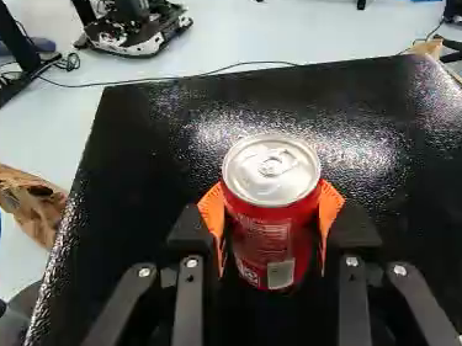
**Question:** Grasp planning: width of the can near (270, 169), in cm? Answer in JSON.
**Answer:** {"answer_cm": 5}

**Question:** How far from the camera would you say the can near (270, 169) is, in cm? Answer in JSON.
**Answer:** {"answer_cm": 17}

